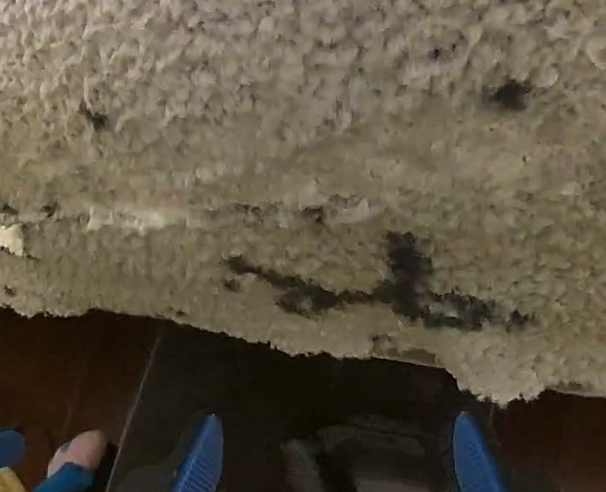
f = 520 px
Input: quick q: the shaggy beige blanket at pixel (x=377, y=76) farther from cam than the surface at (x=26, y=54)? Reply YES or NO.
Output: NO
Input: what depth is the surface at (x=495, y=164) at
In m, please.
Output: I'd estimate 0.099 m.
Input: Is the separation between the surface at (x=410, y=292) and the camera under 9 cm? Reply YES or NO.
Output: NO
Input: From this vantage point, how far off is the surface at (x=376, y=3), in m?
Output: That's 0.081 m.
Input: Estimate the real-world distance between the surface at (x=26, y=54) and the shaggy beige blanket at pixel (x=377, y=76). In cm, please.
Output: Just about 8.8 cm.
